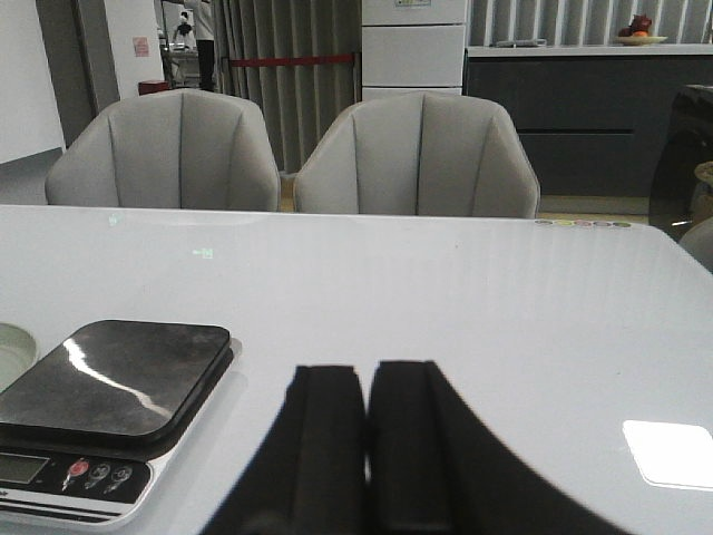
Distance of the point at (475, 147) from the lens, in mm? It's about 1096 millimetres away.
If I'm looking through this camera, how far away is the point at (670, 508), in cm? I'd say 34.0 centimetres.
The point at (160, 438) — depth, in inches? About 14.1 inches.
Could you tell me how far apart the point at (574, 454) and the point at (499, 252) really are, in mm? Straight line: 376 millimetres.
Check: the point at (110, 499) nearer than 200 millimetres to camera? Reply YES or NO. NO
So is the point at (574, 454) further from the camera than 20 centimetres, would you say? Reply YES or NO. YES
